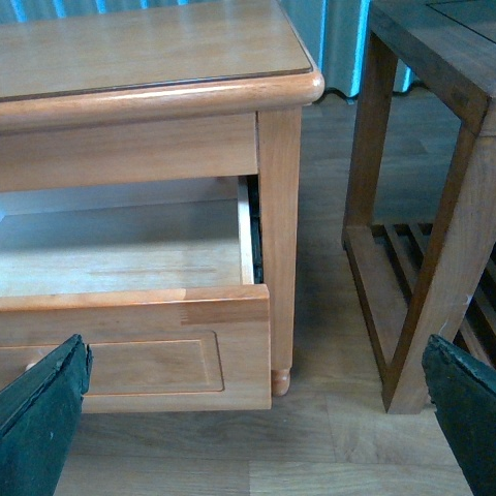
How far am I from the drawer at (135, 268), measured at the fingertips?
Roughly 38.2 cm.
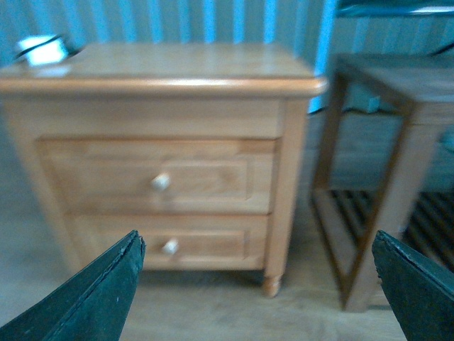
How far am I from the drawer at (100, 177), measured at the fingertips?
Roughly 43.1 cm.
